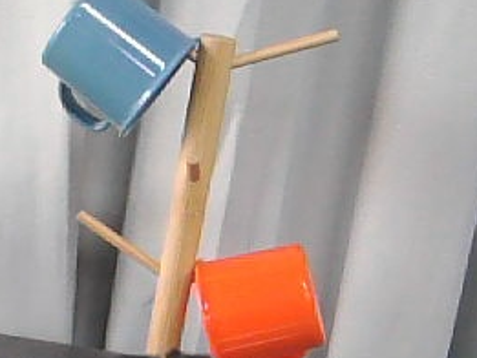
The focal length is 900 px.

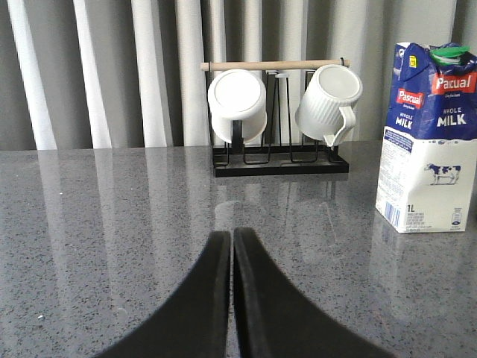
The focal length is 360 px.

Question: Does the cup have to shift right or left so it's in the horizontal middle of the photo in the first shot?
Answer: Right

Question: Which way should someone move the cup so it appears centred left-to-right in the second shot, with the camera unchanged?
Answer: Left

